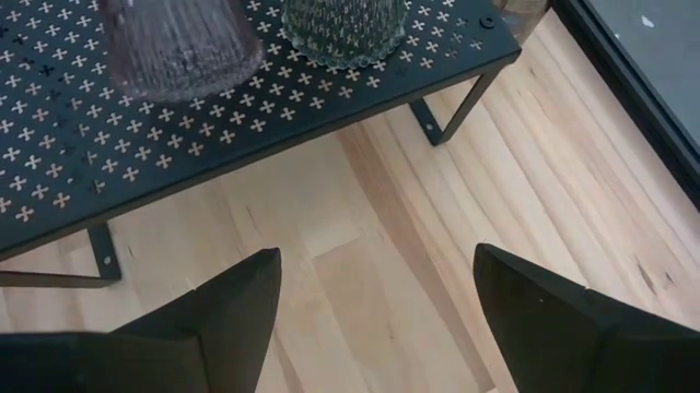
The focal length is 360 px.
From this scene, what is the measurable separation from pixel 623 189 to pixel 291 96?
0.325 meters

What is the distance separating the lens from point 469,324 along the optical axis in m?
0.287

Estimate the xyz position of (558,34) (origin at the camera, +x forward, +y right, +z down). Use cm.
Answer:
(37.2, 22.5, -17.4)

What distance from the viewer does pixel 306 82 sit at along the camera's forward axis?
0.607 ft

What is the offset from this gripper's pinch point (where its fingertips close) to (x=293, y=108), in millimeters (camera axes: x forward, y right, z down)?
(71, -37, -64)

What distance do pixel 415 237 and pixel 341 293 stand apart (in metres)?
0.078

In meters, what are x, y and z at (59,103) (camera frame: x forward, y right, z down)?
(0.175, -0.143, -0.048)

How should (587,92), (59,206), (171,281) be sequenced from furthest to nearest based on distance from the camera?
(587,92), (171,281), (59,206)

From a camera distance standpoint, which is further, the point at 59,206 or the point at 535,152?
the point at 535,152

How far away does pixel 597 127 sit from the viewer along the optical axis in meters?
0.344

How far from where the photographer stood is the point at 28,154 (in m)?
0.167

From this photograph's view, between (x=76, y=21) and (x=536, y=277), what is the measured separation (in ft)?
0.810

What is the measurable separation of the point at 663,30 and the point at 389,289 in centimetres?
38.9

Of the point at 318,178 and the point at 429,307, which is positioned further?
the point at 318,178

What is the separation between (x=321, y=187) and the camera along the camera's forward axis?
0.315 metres

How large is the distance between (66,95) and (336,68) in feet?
0.451

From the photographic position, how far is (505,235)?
1.018 ft

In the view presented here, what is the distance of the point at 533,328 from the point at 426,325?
0.726 ft

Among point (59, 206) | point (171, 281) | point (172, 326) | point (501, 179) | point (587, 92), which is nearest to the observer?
point (172, 326)

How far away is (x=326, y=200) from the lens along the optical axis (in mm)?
312

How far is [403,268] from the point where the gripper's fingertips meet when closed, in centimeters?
19.7

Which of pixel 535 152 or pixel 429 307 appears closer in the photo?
pixel 429 307

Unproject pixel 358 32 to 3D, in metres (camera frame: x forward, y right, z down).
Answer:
(0.179, 0.006, -0.085)

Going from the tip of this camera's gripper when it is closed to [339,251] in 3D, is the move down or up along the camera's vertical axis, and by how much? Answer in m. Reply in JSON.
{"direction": "down", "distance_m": 0.026}

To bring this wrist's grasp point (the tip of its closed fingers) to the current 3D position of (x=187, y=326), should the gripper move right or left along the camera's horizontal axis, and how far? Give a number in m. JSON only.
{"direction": "left", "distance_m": 0.037}

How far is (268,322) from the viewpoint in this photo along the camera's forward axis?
0.300ft

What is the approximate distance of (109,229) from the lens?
29.6cm
